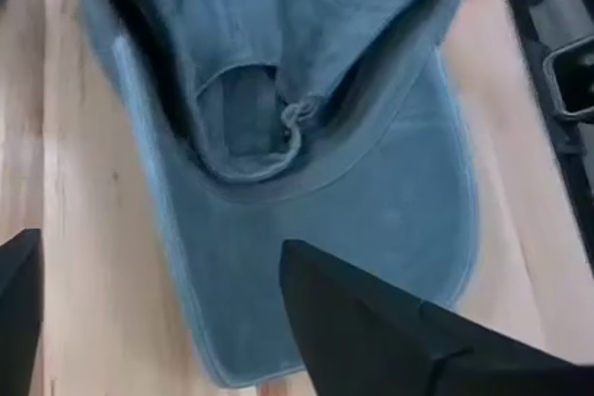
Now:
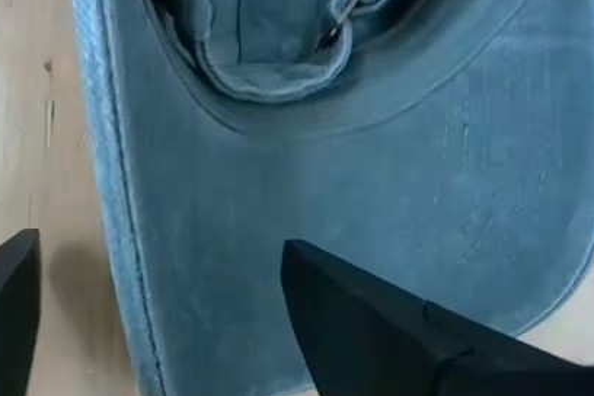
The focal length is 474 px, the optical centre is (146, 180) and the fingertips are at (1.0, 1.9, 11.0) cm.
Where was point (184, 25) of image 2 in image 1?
[192, 141]
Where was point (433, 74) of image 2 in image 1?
[358, 150]
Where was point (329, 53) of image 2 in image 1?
[288, 144]
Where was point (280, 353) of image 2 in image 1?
[284, 343]
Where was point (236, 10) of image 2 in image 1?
[223, 127]
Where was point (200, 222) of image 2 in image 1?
[218, 261]
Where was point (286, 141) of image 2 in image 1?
[266, 204]
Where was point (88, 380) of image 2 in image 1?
[159, 379]
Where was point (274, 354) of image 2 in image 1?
[280, 344]
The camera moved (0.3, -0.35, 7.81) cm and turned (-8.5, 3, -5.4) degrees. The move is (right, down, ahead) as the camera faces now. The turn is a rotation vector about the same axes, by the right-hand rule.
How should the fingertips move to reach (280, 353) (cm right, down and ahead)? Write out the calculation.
Match in image 1: (284, 343)
Lens distortion: small
Without the rotation = (284, 343) rotated by (8.5, -3, 5.4) degrees = (241, 277)
Parallax in y = 277 - 353 = -76 px
Pixels from centre = 277 - 180 = 97 px
Depth = (focal length * move down - pixels from centre * move ahead) / parallax = (474 * (-0.35) - 97 * 7.81) / (-76) = (-165.9 - 757.57) / (-76) = -923.47 / (-76) = 12.2 cm
Right of the camera = (x - centre x) * depth / focal length = (280 - 146) * 12.2 / 474 = 3.4 cm
Down from the camera = (y - centre y) * depth / focal length = (353 - 180) * 12.2 / 474 = 4.5 cm
From the fingertips = (right, down, depth) - fingertips = (3.4, 4.5, 12.2) - (1.0, 1.9, 11.0) = (2.4, 2.6, 1.2) cm
Would closing now pinch that exact spot? no
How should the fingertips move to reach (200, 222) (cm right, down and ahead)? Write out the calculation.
Match in image 1: (218, 261)
Lens distortion: small
Without the rotation = (218, 261) rotated by (8.5, -3, 5.4) degrees = (187, 195)
Parallax in y = 195 - 222 = -27 px
Pixels from centre = 195 - 180 = 15 px
Depth = (focal length * move down - pixels from centre * move ahead) / parallax = (474 * (-0.35) - 15 * 7.81) / (-27) = (-165.9 - 117.15) / (-27) = -283.05 / (-27) = 10.5 cm
Right of the camera = (x - centre x) * depth / focal length = (200 - 146) * 10.5 / 474 = 1.2 cm
Down from the camera = (y - centre y) * depth / focal length = (222 - 180) * 10.5 / 474 = 0.9 cm
From the fingertips = (right, down, depth) - fingertips = (1.2, 0.9, 10.5) - (1.0, 1.9, 11.0) = (0.2, -1.0, -0.5) cm
Would closing now pinch that exact spot? maybe
